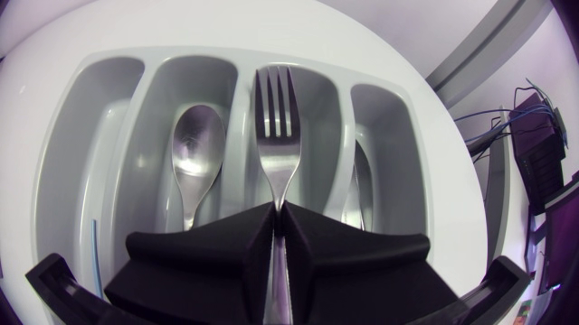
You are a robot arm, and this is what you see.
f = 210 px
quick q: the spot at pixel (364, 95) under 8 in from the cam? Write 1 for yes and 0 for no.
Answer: 1
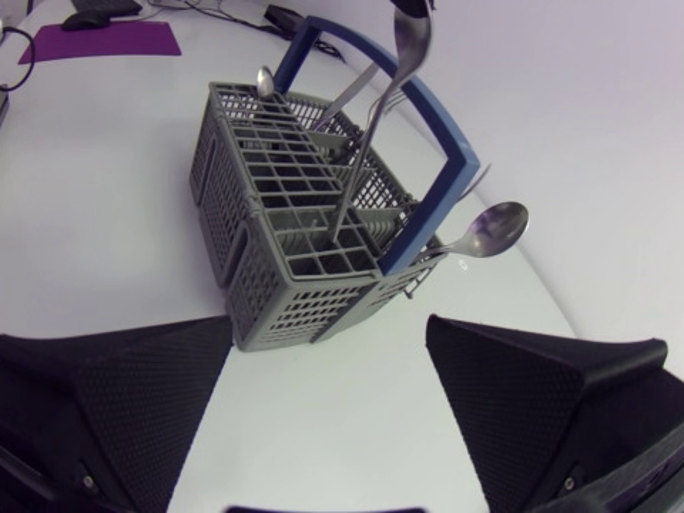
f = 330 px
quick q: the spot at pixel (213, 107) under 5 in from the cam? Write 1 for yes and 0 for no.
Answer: 0
